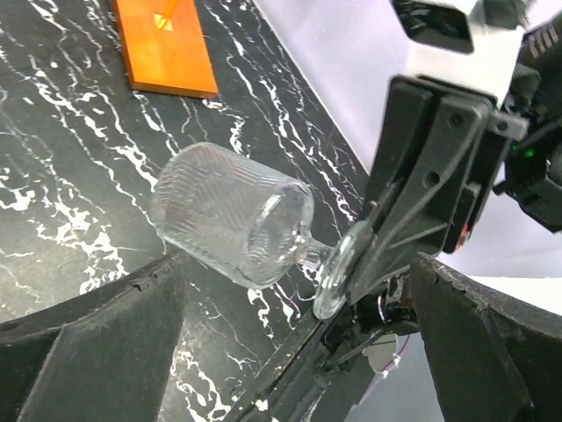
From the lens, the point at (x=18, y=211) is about 15.2 in away.
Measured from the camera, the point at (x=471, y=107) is 7.2 in away.
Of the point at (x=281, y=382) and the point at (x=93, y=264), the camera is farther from the point at (x=281, y=382).
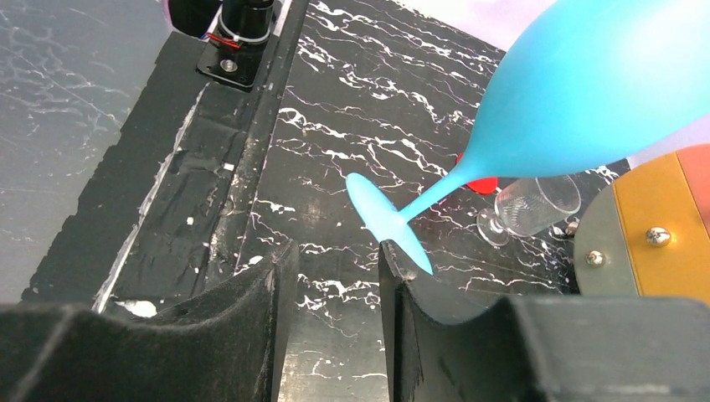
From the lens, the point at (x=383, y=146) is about 19.6 in away.
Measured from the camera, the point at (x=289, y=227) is 15.4 in away.
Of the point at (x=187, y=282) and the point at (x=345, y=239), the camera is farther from the point at (x=345, y=239).
